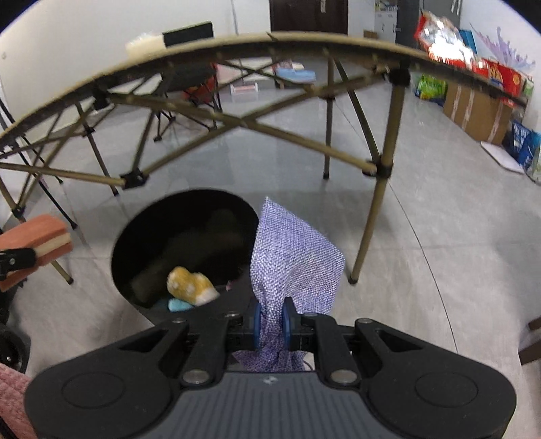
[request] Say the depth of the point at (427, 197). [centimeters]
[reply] Approximately 77.0 cm.
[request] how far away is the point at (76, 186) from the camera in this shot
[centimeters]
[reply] 96.2 cm.
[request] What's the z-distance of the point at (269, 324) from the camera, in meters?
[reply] About 0.127 m.
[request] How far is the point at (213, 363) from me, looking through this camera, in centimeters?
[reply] Depth: 6.2 cm.
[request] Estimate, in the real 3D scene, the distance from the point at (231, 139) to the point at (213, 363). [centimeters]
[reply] About 115.6 cm, straight-line.
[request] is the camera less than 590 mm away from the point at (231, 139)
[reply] nope
